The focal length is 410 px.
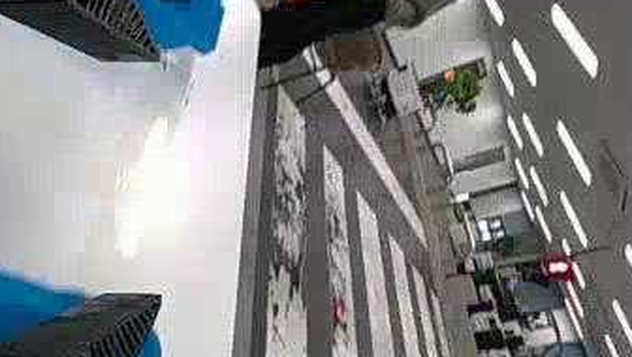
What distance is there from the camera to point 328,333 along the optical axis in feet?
8.06

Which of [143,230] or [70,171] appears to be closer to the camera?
[70,171]

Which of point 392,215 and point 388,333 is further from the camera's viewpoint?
point 392,215

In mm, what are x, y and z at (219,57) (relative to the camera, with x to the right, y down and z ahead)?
(-155, -195, 649)

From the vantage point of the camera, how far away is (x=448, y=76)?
257.73 inches

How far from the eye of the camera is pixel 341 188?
11.667ft

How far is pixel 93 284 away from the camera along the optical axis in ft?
1.07

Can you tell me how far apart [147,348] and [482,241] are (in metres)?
7.27

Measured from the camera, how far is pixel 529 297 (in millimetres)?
6782

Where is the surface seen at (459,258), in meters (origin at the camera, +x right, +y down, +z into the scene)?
(2.430, 1.352, 6.949)

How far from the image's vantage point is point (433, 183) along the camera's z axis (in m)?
6.92

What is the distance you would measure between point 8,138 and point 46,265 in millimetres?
101

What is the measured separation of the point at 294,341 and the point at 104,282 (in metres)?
1.89

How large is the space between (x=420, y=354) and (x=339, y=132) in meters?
2.40

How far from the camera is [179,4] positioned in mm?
536

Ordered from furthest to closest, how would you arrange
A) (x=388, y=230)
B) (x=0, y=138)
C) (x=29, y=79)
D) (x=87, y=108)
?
(x=388, y=230) > (x=87, y=108) > (x=29, y=79) > (x=0, y=138)

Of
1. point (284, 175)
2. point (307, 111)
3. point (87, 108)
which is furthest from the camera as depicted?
point (307, 111)

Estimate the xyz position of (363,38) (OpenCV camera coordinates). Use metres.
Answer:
(0.311, -0.912, 2.649)

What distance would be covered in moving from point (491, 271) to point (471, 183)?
1.52 m

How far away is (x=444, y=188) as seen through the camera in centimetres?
690.1

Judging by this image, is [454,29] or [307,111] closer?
[307,111]

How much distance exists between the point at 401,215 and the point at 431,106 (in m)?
2.19

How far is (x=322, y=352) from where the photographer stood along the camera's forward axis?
2.31m
